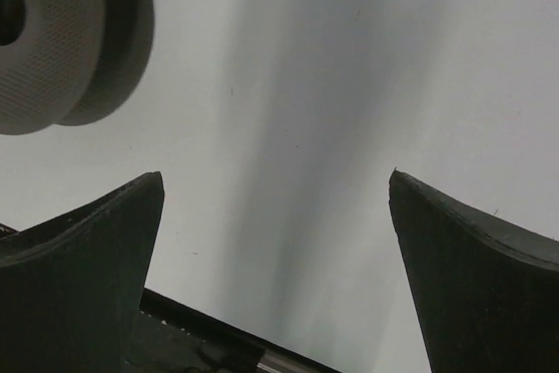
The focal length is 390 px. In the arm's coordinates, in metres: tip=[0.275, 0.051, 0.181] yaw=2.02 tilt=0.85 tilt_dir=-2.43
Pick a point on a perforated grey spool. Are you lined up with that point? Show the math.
Perforated grey spool: pixel (18, 87)
Going straight down, the gripper lands at: (337, 140)
Gap right in the picture ≈ -0.244 m
Gap up in the picture ≈ 0.043 m
Picture right, in the arm's axes = (cos(yaw), sin(yaw)) = (cos(2.02), sin(2.02)) = (-0.434, 0.901)
Picture up, in the arm's axes = (-sin(yaw), cos(yaw)) = (-0.901, -0.434)
Move = gap right × picture right + gap up × picture up = -0.244 × (-0.434, 0.901) + 0.043 × (-0.901, -0.434) = (0.067, -0.239) m
New position = tip + move = (0.275, 0.051) + (0.067, -0.239) = (0.342, -0.188) m
Distance to move = √(0.067² + (-0.239)²) = 0.248 m
Lined up (within 0.02 m)? 0.248 ≥ 0.02, so no
